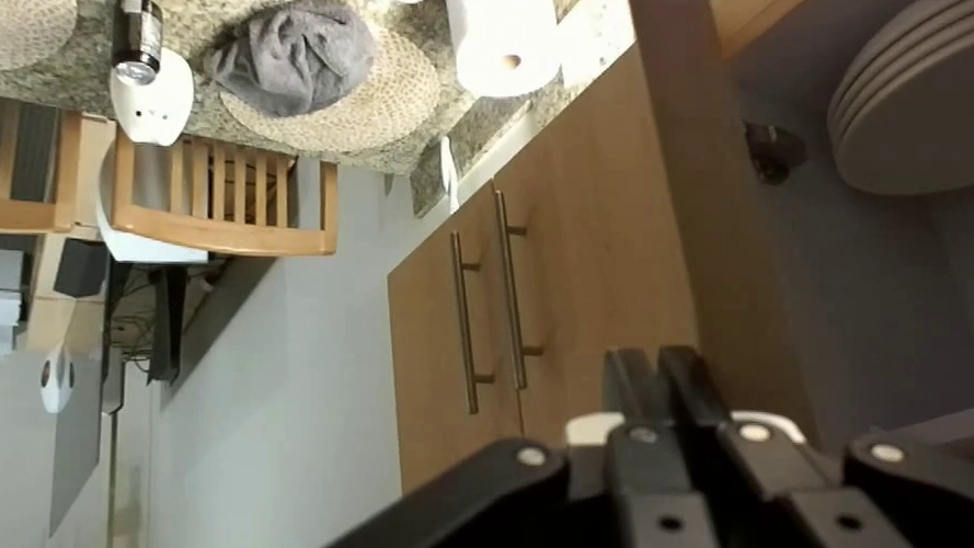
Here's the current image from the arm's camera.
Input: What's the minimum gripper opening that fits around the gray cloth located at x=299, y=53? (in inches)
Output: 7.3
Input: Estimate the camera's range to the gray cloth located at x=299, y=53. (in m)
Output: 1.244
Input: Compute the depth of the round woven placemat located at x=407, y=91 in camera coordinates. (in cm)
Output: 144.5
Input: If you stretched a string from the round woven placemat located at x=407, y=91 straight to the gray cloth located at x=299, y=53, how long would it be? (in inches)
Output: 9.6
